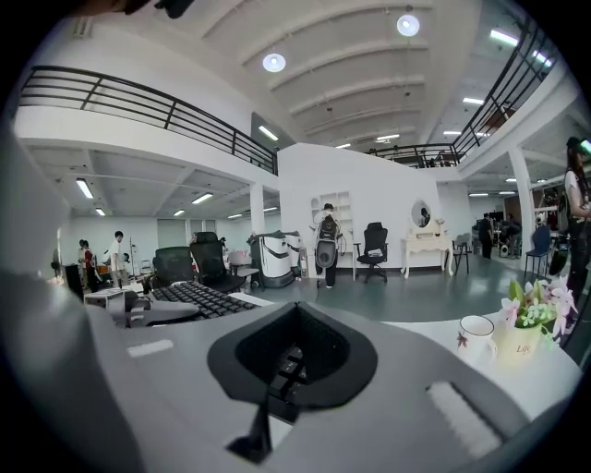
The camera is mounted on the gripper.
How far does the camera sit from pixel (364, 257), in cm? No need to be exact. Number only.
254
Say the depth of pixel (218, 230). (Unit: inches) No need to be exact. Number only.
212
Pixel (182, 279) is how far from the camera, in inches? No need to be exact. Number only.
57
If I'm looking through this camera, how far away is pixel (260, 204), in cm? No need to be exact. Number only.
321
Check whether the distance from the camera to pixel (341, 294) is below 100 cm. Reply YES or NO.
NO
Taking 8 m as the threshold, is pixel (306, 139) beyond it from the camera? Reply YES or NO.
NO
